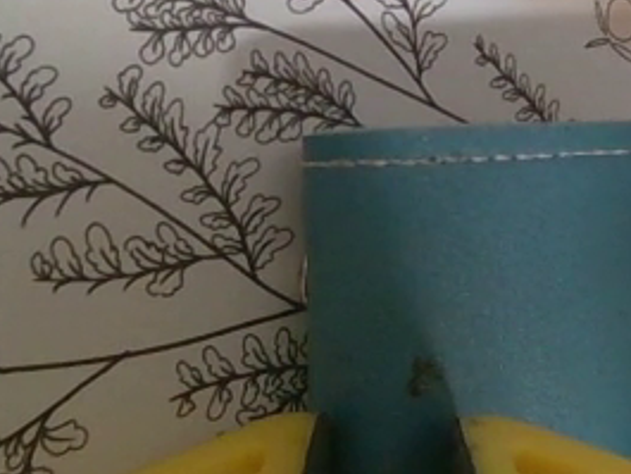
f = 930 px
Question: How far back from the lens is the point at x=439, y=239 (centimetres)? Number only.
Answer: 9.2

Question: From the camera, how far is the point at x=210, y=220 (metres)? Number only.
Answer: 0.101

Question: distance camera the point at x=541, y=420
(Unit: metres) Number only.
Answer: 0.100

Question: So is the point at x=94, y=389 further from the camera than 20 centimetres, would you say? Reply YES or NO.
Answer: NO

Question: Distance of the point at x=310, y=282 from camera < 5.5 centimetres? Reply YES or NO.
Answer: NO

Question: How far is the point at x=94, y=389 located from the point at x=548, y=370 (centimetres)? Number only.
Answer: 4.7

